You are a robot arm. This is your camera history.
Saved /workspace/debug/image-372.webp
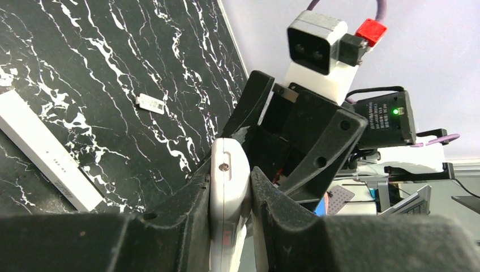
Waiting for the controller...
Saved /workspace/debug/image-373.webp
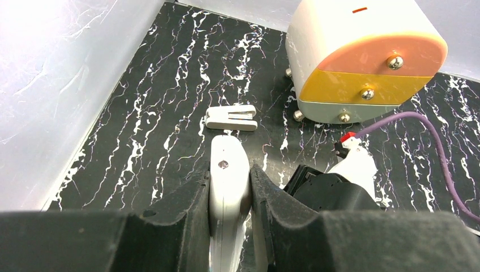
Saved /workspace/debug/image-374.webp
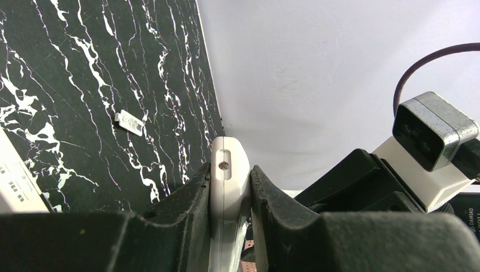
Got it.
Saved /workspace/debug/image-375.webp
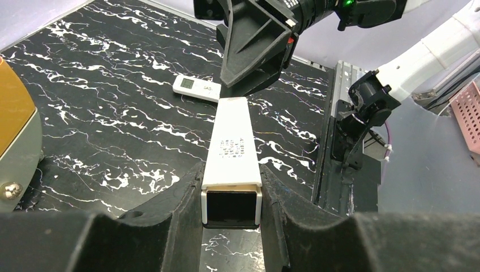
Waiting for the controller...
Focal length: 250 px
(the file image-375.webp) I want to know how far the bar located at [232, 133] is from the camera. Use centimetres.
16.6 cm
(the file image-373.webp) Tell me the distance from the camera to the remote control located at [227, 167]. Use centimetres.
11.9 cm
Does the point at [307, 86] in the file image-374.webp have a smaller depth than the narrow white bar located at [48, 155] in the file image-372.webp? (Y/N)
N
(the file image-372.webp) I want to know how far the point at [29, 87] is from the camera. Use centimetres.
27.5 cm
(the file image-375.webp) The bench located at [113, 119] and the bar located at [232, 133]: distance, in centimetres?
38.3 cm
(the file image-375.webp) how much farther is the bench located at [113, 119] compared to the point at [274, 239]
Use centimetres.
38.1 cm
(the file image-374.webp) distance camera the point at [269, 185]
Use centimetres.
10.6 cm
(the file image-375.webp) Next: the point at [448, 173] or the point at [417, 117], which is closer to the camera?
the point at [448, 173]
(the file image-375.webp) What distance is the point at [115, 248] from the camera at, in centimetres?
4.3 cm
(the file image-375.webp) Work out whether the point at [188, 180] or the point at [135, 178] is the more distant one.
the point at [135, 178]
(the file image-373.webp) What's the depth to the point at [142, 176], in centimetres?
45.0 cm
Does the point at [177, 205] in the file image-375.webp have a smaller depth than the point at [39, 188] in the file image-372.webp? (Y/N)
Y
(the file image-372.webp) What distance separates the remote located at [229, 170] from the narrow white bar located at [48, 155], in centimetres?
24.3 cm
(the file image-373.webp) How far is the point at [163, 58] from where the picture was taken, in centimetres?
58.6 cm
